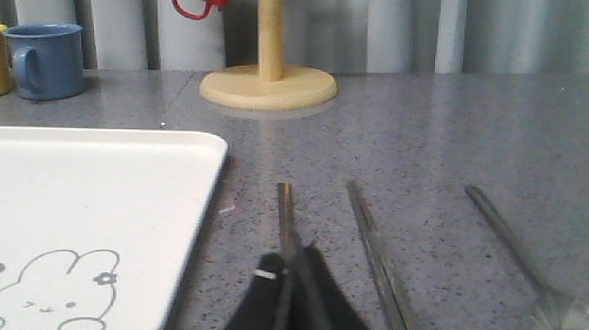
Up or down from the gripper's aim in the wrist cam: how far to the spoon at x=550, y=304, in mm? Roughly is fine. -> Nudge it 102 millimetres down.
In 3D, how far are the fingertips from the fork at x=283, y=211, in mm? Roughly is fine. -> About 250 millimetres straight-line.
Would you say the tray at x=52, y=209 is less than 600 millimetres from the gripper's fingertips? (yes/no) -> yes
